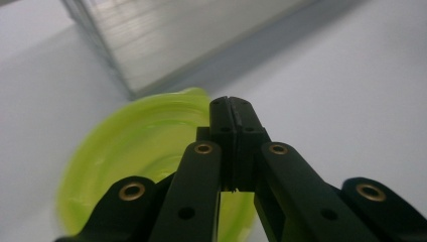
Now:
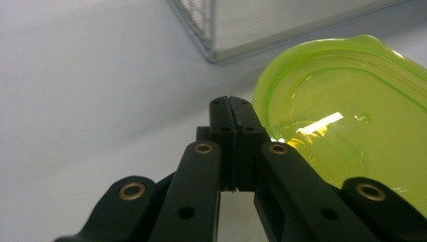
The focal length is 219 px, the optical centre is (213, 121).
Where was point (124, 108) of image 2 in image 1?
[55, 164]
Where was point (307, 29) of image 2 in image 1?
[218, 51]
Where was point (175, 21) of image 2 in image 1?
[97, 64]
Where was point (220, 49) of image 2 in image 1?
[137, 90]
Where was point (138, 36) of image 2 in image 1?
[62, 87]
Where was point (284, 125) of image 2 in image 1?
hidden
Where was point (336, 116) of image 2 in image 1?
hidden
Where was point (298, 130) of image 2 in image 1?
hidden
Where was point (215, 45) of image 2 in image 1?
[130, 85]
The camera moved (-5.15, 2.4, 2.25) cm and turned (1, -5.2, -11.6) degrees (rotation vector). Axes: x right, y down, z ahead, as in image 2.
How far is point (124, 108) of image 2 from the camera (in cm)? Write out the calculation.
Same point in image 1: (55, 164)
Lens distortion: small
Corrected for the turn = (55, 164) rotated by (-1, 5.2, 11.6) degrees = (78, 136)
Disparity in x = 78 − 124 = -46 px
Pixels from centre = 78 − 213 = -135 px
Depth = (focal length × move right − pixels from centre × move ahead) ÷ disparity = (219 × (-5.15) − (-135) × 2.25) ÷ (-46) = (-1127.85 − (-303.75)) ÷ (-46) = -824.1 ÷ (-46) = 17.9 cm
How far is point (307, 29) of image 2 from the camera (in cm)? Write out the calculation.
Same point in image 1: (218, 51)
Lens distortion: small
Corrected for the turn = (218, 51) rotated by (-1, 5.2, 11.6) degrees = (251, 59)
Disparity in x = 251 − 307 = -56 px
Pixels from centre = 251 − 213 = 38 px
Depth = (focal length × move right − pixels from centre × move ahead) ÷ disparity = (219 × (-5.15) − 38 × 2.25) ÷ (-56) = (-1127.85 − 85.5) ÷ (-56) = -1213.35 ÷ (-56) = 21.7 cm
